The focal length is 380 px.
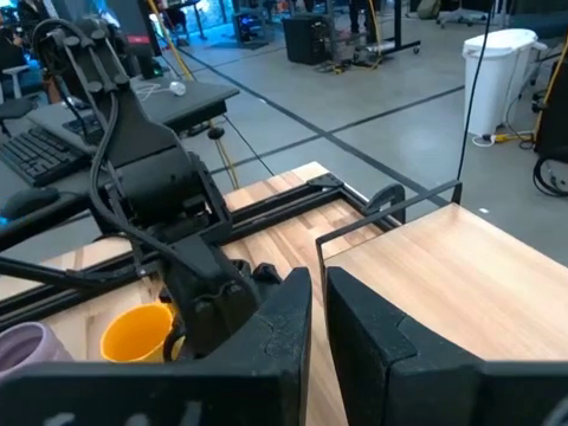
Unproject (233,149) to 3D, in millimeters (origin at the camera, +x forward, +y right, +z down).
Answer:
(3210, -421, -529)

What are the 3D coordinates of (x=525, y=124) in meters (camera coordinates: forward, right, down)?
(2.739, 1.747, -0.636)

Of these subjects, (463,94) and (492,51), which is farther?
(463,94)

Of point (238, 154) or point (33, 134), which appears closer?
point (33, 134)

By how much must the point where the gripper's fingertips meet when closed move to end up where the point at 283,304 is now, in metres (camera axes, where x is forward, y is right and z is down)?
(-0.030, -0.011, 0.000)

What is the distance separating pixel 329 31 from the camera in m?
4.71

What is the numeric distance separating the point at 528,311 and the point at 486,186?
2146mm

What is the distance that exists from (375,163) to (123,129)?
244.3 centimetres

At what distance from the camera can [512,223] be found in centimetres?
193.3

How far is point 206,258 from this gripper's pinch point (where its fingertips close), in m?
0.19

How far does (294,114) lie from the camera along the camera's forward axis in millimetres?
3658

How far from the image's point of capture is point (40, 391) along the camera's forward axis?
0.112 feet

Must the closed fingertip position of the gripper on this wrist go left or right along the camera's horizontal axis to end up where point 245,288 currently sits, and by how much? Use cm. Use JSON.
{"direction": "left", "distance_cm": 3.9}

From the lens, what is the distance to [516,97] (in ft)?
8.93

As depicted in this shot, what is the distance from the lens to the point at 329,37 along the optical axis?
15.600ft

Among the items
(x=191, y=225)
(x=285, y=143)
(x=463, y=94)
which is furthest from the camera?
(x=463, y=94)

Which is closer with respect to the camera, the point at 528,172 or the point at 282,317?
the point at 282,317

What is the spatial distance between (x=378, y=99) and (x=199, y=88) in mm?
2805

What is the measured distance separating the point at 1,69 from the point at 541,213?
14.235 ft

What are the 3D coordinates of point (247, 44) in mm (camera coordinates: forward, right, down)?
(6042, -569, -2664)

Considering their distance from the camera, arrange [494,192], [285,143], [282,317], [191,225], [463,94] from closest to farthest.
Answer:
[282,317] < [191,225] < [494,192] < [285,143] < [463,94]

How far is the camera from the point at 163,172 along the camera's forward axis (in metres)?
0.31

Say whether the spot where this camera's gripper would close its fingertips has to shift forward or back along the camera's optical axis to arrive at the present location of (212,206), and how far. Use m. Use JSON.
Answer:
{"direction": "forward", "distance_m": 0.216}

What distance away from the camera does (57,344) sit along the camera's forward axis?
1.593 ft

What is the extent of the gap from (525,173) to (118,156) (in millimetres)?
2534

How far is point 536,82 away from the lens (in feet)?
10.24

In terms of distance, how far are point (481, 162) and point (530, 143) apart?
0.41 metres
